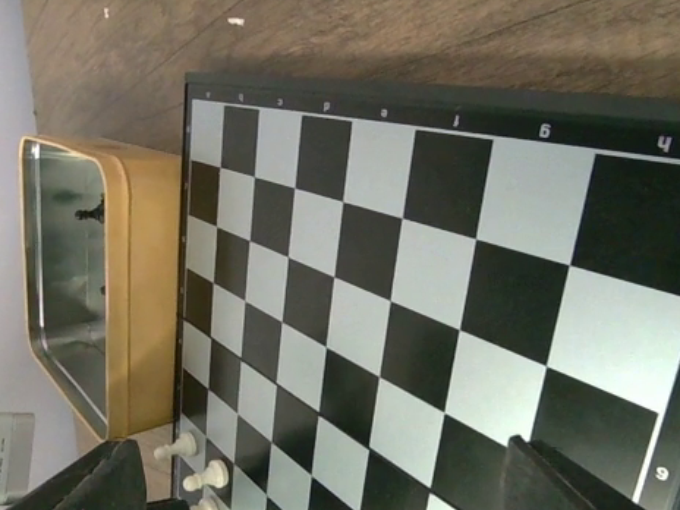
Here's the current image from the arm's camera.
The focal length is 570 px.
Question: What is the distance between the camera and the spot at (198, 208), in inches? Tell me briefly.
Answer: 12.5 inches from the camera.

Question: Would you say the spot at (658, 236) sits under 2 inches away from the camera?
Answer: No

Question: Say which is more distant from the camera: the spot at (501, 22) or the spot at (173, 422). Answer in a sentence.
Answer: The spot at (173, 422) sits farther back.

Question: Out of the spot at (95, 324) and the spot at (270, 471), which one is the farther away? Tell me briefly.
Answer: Probably the spot at (95, 324).

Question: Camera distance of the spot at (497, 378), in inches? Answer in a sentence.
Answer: The camera is 7.3 inches from the spot at (497, 378).

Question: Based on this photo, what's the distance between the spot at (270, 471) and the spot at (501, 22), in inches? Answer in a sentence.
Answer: The distance is about 9.0 inches.

